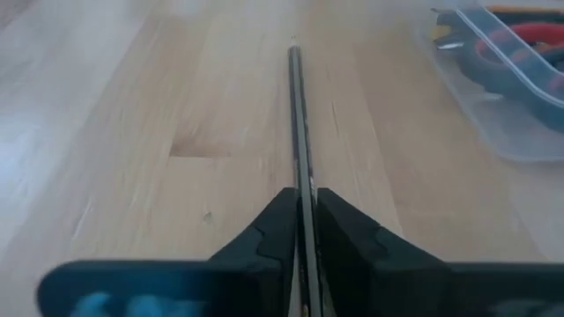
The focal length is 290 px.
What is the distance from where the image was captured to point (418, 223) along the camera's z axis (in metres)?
0.097

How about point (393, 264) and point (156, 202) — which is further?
point (156, 202)

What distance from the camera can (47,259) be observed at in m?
0.085

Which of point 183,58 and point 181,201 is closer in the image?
point 181,201

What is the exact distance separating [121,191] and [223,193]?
1.38 inches

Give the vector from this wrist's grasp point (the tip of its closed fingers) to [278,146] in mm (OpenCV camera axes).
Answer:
(-12, -24, 3)

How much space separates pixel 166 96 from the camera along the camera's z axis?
0.128 m

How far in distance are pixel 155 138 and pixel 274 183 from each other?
0.051 meters

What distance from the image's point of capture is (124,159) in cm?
10.5

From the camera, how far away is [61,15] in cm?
18.3

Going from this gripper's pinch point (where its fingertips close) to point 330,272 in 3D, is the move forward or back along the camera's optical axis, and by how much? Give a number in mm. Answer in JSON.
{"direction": "back", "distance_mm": 22}

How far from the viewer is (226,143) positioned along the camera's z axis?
4.40 inches

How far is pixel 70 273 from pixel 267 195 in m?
0.068

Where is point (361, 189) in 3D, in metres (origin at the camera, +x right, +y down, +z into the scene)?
(0.029, 0.011, 0.104)

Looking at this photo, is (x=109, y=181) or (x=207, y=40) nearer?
(x=109, y=181)

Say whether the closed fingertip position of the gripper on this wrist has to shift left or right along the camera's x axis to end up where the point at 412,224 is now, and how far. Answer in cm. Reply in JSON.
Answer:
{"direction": "right", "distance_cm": 3.4}

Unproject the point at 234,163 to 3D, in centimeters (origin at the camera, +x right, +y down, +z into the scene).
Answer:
(-1.8, 0.1, 10.6)

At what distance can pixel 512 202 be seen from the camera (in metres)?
0.102

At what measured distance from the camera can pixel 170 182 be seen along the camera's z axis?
0.330ft

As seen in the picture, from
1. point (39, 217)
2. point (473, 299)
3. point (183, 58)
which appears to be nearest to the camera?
point (473, 299)

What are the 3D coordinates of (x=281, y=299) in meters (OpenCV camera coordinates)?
(0.000, 0.032, 0.065)

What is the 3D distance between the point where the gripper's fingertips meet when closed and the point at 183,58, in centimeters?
10.0

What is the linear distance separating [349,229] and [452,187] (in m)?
0.057

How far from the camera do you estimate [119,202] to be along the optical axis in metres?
0.095

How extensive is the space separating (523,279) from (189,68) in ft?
0.473

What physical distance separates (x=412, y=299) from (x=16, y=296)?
109 millimetres

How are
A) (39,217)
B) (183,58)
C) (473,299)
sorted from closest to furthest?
(473,299) < (39,217) < (183,58)
